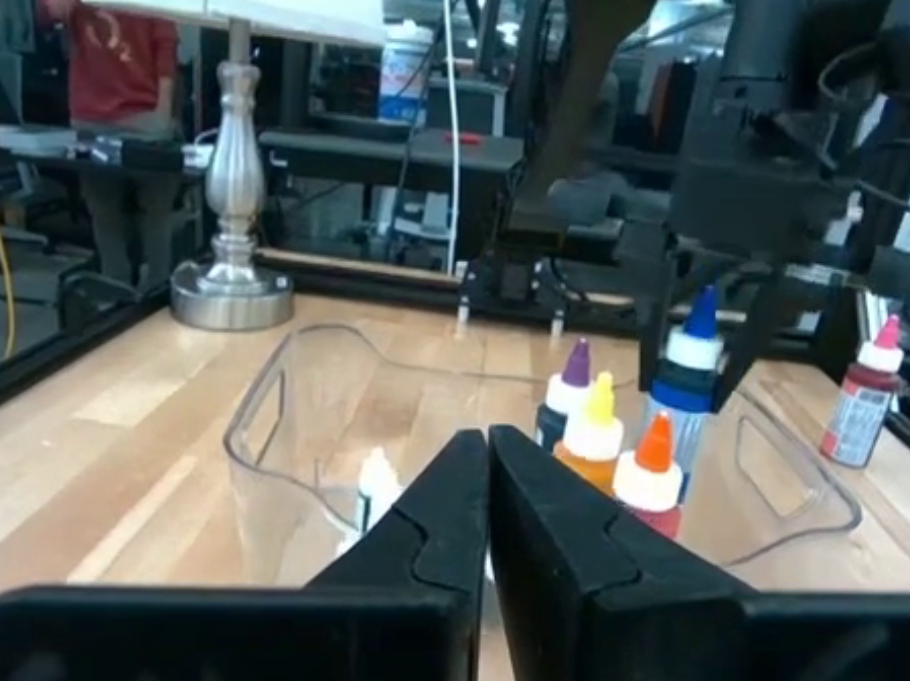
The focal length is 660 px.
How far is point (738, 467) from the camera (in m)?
0.495
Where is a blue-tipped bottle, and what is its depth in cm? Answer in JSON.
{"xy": [692, 355], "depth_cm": 33.1}
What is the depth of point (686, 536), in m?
0.406
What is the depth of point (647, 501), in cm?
28.2
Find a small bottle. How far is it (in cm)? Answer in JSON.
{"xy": [872, 382], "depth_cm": 49.7}
